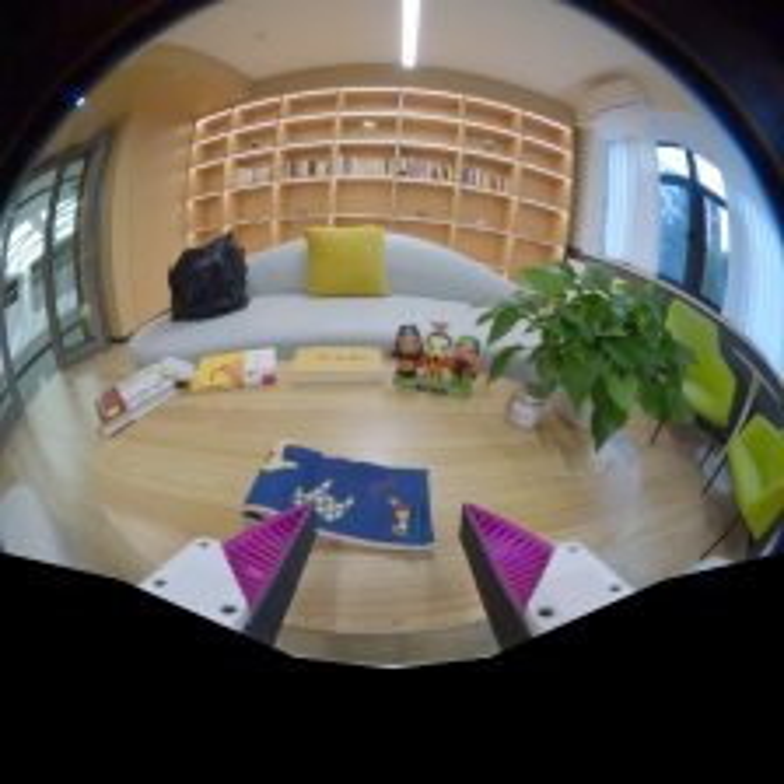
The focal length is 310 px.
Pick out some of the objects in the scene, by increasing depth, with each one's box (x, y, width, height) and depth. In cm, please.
- colorful cartoon figurine: [388, 497, 22, 39], 38.5 cm
- green potted plant: [476, 259, 220, 193], 38.7 cm
- blue folded cloth: [242, 444, 192, 106], 38.9 cm
- colorful cartoon figurine: [448, 336, 35, 63], 62.3 cm
- colorful cartoon figurine: [416, 322, 36, 74], 62.8 cm
- colorful cartoon figurine: [388, 326, 36, 62], 63.6 cm
- yellow book: [192, 346, 84, 46], 64.3 cm
- yellow book: [290, 346, 95, 36], 67.5 cm
- black leather bag: [168, 231, 80, 91], 101.9 cm
- yellow cushion: [304, 224, 84, 74], 137.8 cm
- gray sofa: [130, 231, 406, 137], 153.4 cm
- wooden bookshelf: [186, 88, 388, 196], 234.8 cm

